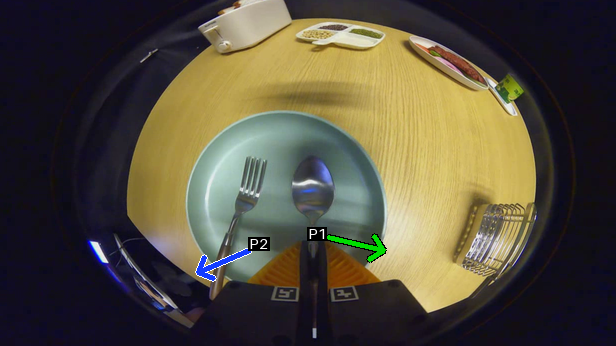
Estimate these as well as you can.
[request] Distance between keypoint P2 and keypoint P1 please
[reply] Roughly 269 mm in a straight line.
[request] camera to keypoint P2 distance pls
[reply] I'd estimate 164 mm.
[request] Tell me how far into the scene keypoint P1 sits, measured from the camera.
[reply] Looks like 137 mm.
